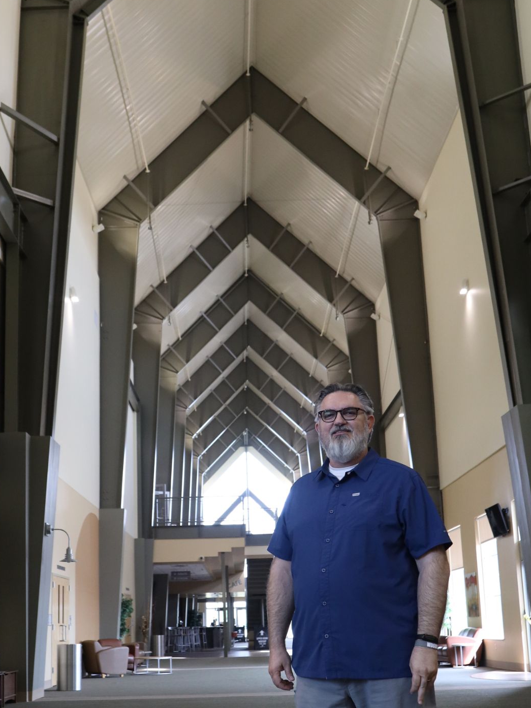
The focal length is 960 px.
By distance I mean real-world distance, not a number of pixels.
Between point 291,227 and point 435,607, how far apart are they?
22.2 m

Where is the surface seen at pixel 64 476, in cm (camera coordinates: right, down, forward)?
(-338, 207, 1608)

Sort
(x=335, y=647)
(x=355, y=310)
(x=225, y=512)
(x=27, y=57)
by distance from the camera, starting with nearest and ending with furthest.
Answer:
1. (x=335, y=647)
2. (x=27, y=57)
3. (x=355, y=310)
4. (x=225, y=512)

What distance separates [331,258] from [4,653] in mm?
14931

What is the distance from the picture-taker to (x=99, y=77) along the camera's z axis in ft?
51.9

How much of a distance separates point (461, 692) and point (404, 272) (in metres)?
10.3

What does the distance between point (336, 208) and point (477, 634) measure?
9701 mm

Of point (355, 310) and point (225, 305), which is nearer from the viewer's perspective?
point (355, 310)

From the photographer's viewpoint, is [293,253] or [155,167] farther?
[293,253]

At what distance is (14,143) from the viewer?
506 inches

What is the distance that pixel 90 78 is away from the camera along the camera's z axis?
15656 mm

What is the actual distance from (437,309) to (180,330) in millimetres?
11466

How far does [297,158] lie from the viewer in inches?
831

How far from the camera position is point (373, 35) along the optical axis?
16.3 m

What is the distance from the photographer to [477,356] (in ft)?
52.1

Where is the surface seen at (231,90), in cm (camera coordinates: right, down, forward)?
(-70, -539, 1978)

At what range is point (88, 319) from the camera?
18.7 metres

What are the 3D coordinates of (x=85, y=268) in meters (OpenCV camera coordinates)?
(-3.46, -1.65, 18.45)

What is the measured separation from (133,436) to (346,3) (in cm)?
1288

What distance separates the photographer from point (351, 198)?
807 inches

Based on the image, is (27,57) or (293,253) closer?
(27,57)

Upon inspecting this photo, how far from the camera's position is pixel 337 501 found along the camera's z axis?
2.81 metres

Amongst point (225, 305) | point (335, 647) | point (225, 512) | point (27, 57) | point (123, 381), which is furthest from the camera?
point (225, 512)
